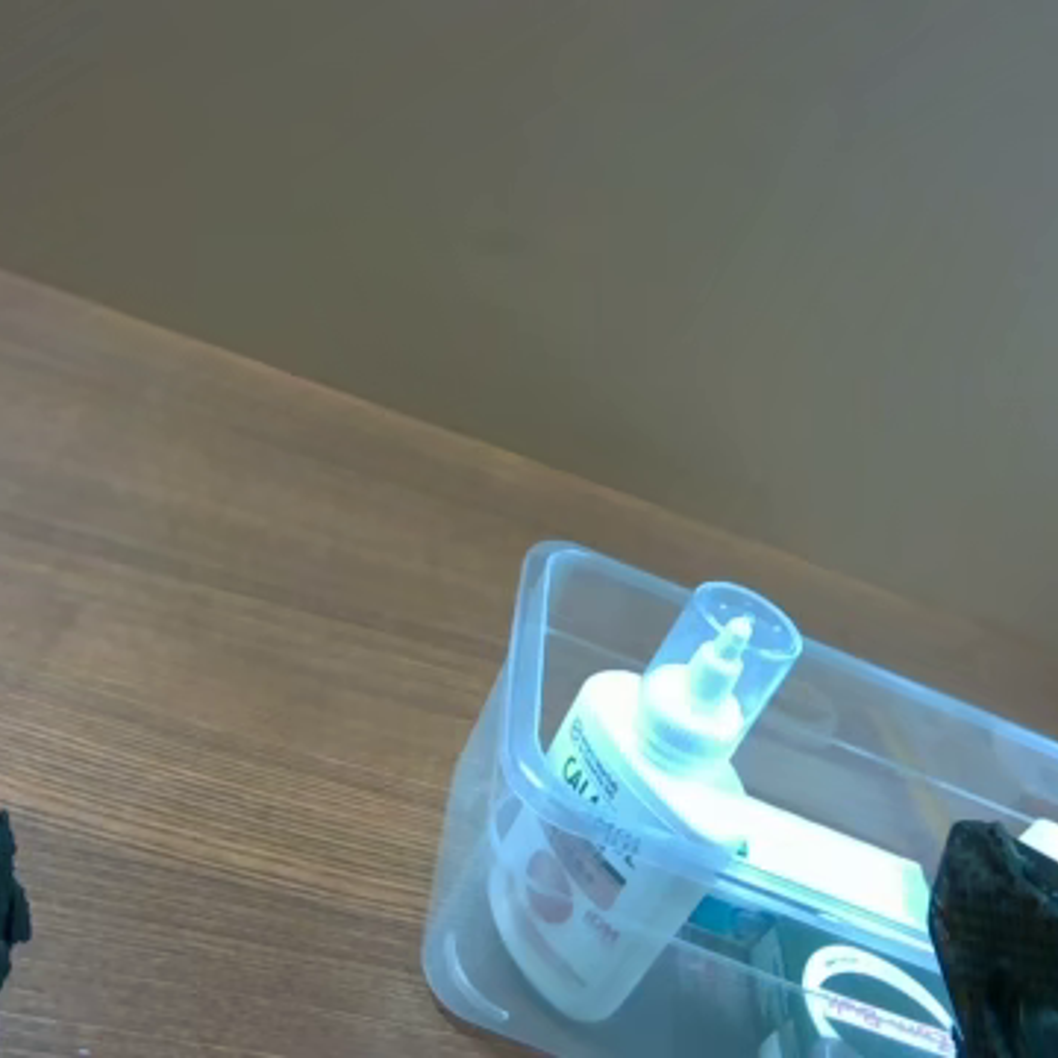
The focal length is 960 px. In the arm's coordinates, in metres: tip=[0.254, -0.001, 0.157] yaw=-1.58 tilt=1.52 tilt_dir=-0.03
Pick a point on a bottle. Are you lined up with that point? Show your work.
Bottle: pixel (592, 894)
Where the gripper would land if lowered vertically: below the image
Offset right in the image ≈ 0.070 m
Offset up in the image ≈ 0.094 m
Image right, in the arm's axes = (cos(yaw), sin(yaw)) = (cos(-1.58), sin(-1.58)) = (-0.009, -1.000)
Image up, in the arm's axes = (-sin(yaw), cos(yaw)) = (1.000, -0.009)
Move = offset right × image right + offset up × image up = 0.070 × (-0.009, -1.000) + 0.094 × (1.000, -0.009) = (0.093, -0.071) m
Goal = tip + move = (0.254, -0.001) + (0.093, -0.071) = (0.347, -0.072) m
Length of the move = √(0.093² + (-0.071)²) = 0.117 m
Lined up (within 0.02 m)? 0.117 ≥ 0.02, so no
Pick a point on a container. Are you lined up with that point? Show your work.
Container: pixel (874, 762)
Where the gripper would land if lowered vertically: below the image
Offset right in the image ≈ 0.207 m
Offset up in the image ≈ 0.206 m
Image right, in the arm's axes = (cos(yaw), sin(yaw)) = (cos(-1.58), sin(-1.58)) = (-0.009, -1.000)
Image up, in the arm's axes = (-sin(yaw), cos(yaw)) = (1.000, -0.009)
Move = offset right × image right + offset up × image up = 0.207 × (-0.009, -1.000) + 0.206 × (1.000, -0.009) = (0.204, -0.209) m
Goal = tip + move = (0.254, -0.001) + (0.204, -0.209) = (0.458, -0.210) m
Length of the move = √(0.204² + (-0.209)²) = 0.292 m
Lined up (within 0.02 m)? 0.292 ≥ 0.02, so no
